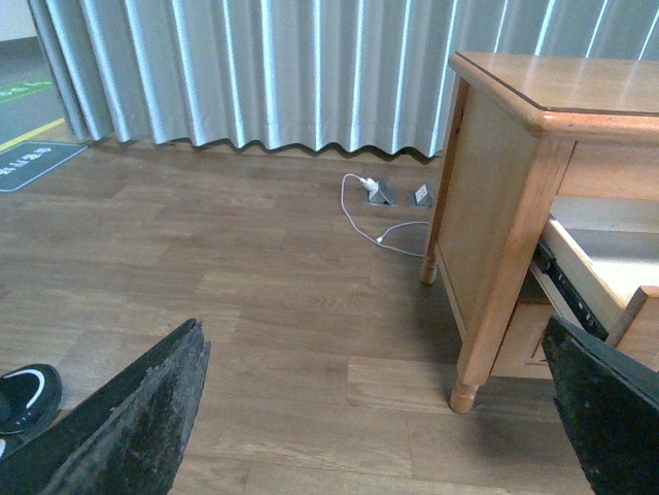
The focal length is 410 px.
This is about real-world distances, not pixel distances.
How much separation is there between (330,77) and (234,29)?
0.393 m

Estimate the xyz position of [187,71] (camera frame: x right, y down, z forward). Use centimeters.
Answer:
(-54.9, -70.5, 158.6)

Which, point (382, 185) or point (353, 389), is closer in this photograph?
point (353, 389)

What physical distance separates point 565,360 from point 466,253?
0.616 metres

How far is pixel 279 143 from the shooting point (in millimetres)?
1756

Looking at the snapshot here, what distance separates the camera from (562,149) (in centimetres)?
41.8

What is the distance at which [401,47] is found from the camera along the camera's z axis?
5.027ft

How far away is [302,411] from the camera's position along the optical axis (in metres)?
0.715

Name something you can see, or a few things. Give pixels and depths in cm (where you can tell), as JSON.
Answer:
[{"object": "black shoe", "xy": [26, 397], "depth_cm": 64.1}, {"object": "white cable", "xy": [344, 196]}]

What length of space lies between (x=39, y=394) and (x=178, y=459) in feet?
2.397

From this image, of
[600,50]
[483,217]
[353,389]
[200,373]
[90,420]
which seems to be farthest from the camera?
[600,50]

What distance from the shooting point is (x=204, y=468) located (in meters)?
0.625

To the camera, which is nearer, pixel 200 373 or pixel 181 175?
pixel 200 373

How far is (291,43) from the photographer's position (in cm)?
154.8

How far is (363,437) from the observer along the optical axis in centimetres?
67.4

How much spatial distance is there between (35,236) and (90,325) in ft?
1.614

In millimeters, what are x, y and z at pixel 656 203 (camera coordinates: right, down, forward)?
(368, -56, 458)

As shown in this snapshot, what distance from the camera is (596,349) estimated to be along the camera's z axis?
0.085 m
